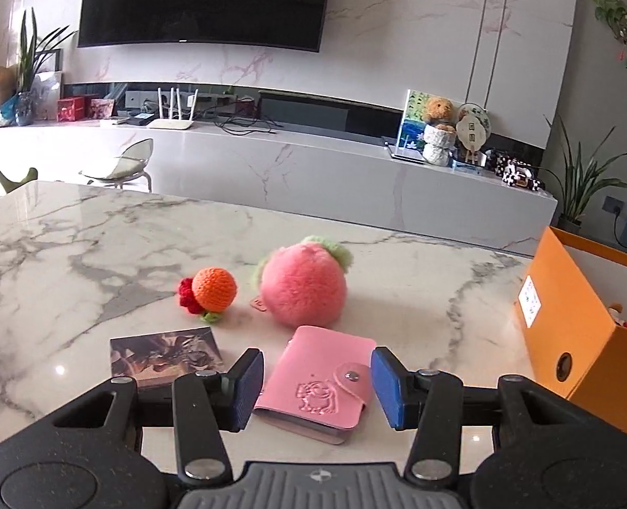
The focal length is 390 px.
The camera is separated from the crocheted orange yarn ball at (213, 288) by 33.2 centimeters.
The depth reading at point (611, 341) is 22.2 centimeters.
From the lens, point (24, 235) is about 42.6 centimeters away.
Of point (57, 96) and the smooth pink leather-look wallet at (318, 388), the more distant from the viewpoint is point (57, 96).
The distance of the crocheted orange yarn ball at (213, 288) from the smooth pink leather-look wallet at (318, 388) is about 13.0 centimeters.
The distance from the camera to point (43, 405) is 22.2 centimeters.
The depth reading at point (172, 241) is 47.2 centimeters.
